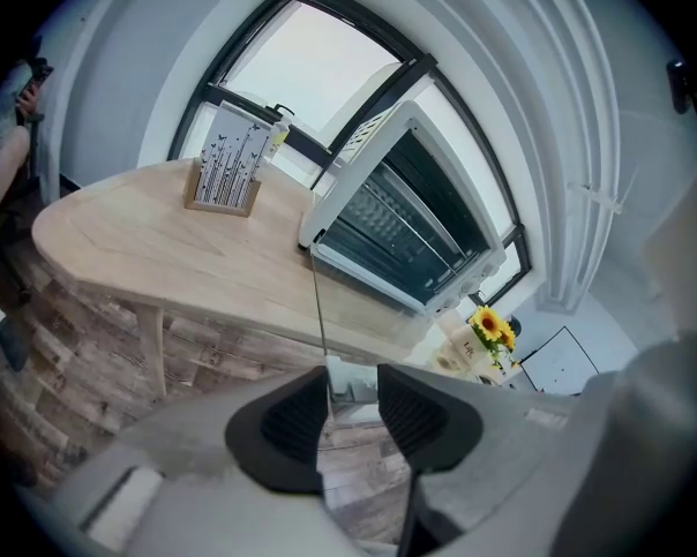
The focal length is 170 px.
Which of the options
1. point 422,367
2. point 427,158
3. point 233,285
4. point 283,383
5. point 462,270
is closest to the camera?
point 283,383

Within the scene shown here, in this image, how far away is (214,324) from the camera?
121 mm

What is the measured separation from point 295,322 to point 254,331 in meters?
0.044

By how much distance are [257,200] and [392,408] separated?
0.387 metres

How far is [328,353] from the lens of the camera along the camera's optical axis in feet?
0.579

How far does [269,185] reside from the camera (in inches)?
16.31

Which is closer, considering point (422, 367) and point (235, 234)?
point (235, 234)

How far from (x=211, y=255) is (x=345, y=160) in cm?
22.1

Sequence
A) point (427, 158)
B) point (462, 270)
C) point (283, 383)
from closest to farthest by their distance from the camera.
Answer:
point (283, 383), point (427, 158), point (462, 270)

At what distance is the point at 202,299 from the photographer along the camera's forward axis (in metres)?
0.120

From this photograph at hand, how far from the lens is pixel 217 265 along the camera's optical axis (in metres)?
0.152

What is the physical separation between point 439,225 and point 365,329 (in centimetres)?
22.8

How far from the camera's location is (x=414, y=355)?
0.931 ft

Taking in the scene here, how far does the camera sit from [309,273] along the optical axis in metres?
0.254

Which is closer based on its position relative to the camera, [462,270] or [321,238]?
[321,238]

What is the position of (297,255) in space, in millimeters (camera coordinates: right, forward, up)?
(-81, 265, 36)

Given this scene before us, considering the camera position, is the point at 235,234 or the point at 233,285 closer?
the point at 233,285

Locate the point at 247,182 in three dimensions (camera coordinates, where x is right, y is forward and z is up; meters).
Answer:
(-0.150, 0.216, 0.143)

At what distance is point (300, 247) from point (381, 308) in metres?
0.185

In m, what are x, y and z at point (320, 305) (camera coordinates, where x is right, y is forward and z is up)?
(-0.036, 0.221, -0.035)

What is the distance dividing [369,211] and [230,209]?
1.199ft

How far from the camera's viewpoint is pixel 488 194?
1126mm

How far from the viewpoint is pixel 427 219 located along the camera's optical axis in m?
0.290
